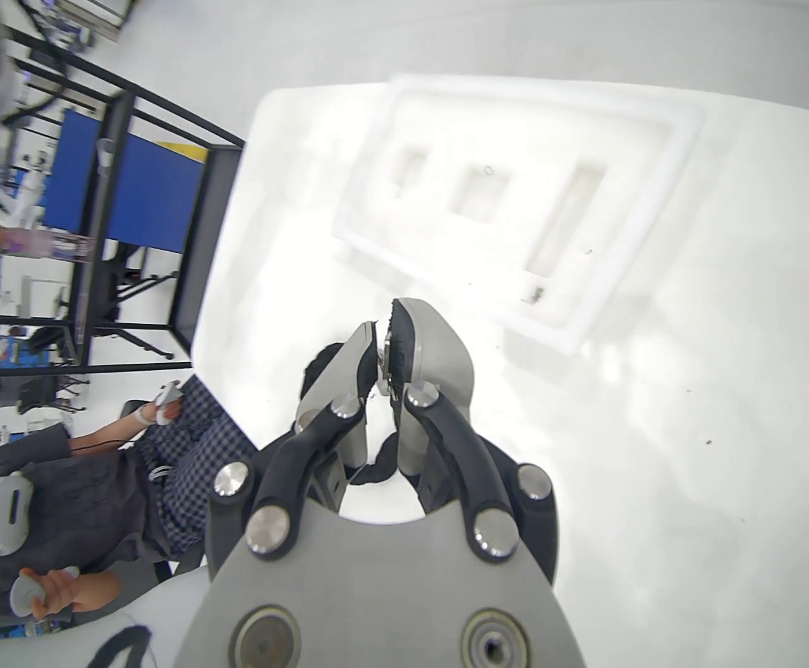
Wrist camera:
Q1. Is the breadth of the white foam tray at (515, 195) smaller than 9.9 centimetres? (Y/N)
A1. N.

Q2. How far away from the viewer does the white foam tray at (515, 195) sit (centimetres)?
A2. The white foam tray at (515, 195) sits about 27.3 centimetres away.

